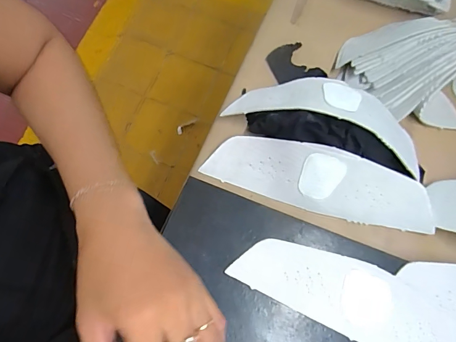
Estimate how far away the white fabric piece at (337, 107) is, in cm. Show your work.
Edge pixels: (222, 111), (421, 175)
True size ≈ 18.6 cm
Size in pixels = √((421 - 222)² + (175 - 111)²) = 209 px
Focal length ≈ 350 px
Distance from the camera = focal length · true size / size in pixels = 350 · 18.6 / 209 = 31.1 cm
